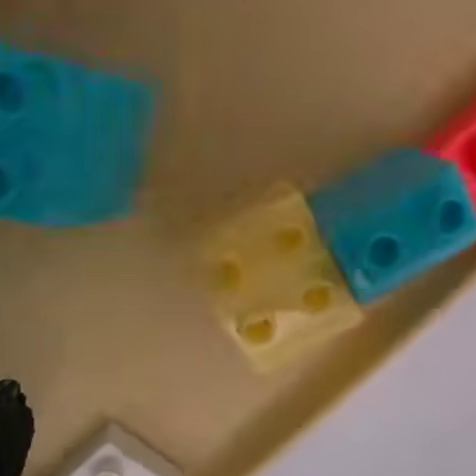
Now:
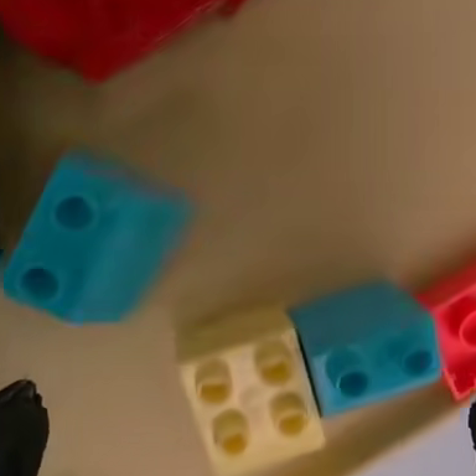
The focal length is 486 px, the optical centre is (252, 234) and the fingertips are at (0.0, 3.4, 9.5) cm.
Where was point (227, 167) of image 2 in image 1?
[181, 40]
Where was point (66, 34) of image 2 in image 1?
out of view
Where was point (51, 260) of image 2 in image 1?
out of view
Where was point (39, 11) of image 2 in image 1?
out of view
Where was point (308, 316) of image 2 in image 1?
[326, 198]
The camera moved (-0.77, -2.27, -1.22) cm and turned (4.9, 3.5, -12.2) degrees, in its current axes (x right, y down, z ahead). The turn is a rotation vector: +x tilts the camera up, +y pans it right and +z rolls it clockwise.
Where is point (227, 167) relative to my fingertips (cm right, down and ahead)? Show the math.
Match in image 1: (181, 40)
Lens distortion: small
Without the rotation = (181, 40) rotated by (-4.9, -3.5, 12.2) degrees = (191, 72)
Parallax in y = 72 - 167 = -95 px
Pixels from centre = 72 - 234 = -162 px
Depth = (focal length * move down - pixels from centre * move ahead) / parallax = (486 * (-2.27) - (-162) * (-1.22)) / (-95) = (-1103.22 - 197.64) / (-95) = -1300.86 / (-95) = 13.7 cm
Right of the camera = (x - centre x) * depth / focal length = (227 - 252) * 13.7 / 486 = -0.7 cm
Down from the camera = (y - centre y) * depth / focal length = (167 - 234) * 13.7 / 486 = -1.9 cm
From the fingertips = (right, down, depth) - fingertips = (-0.7, -1.9, 13.7) - (0.0, 3.4, 9.5) = (-0.7, -5.3, 4.2) cm
Between the fingers? no
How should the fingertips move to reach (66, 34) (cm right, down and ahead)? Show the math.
Match in image 1: out of view, so can't triangulate
Depth ≈ 9.2 cm
Right of the camera = (x - centre x) * depth / focal length = (66 - 252) * 9.2 / 486 = -3.5 cm
Down from the camera = (y - centre y) * depth / focal length = (34 - 234) * 9.2 / 486 = -3.8 cm
From the fingertips = (right, down, depth) - fingertips = (-3.5, -3.8, 9.2) - (0.0, 3.4, 9.5) = (-3.5, -7.2, -0.3) cm
Between the fingers? no
